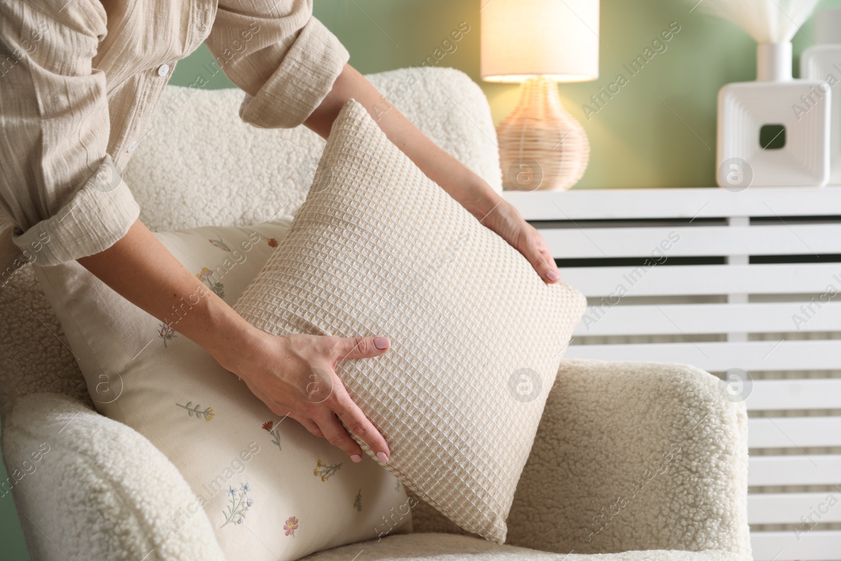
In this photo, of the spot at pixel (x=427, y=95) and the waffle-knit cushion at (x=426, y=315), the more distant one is the spot at pixel (x=427, y=95).
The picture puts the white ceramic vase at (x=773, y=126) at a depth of 1.81 m.
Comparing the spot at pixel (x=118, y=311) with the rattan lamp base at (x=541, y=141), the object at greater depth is the rattan lamp base at (x=541, y=141).
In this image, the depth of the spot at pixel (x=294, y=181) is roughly 1.29 m.
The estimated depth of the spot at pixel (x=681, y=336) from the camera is 1.61 m.
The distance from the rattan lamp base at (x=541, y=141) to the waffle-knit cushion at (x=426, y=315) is 0.73 m.
